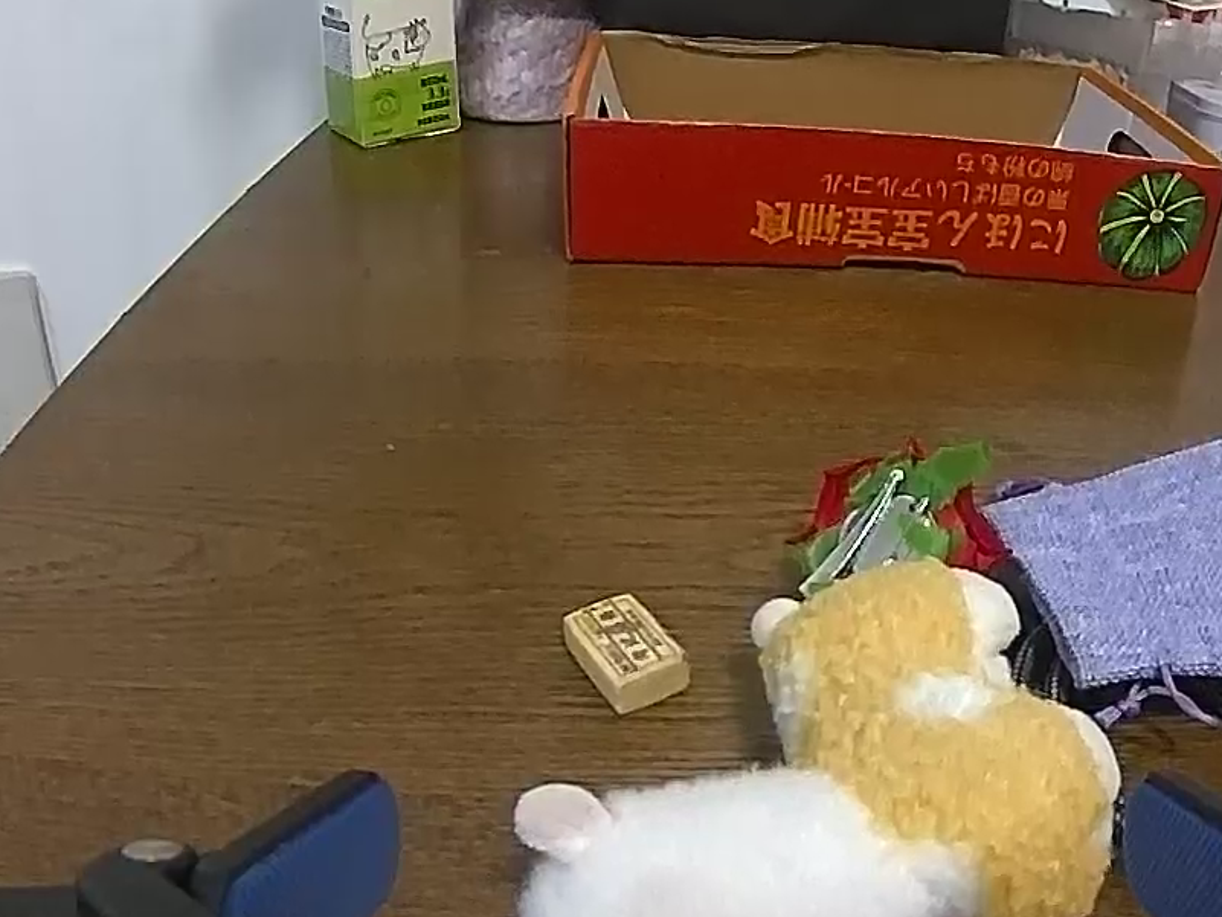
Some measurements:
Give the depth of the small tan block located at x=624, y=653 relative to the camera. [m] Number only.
0.290
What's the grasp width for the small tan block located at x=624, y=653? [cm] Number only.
2.5
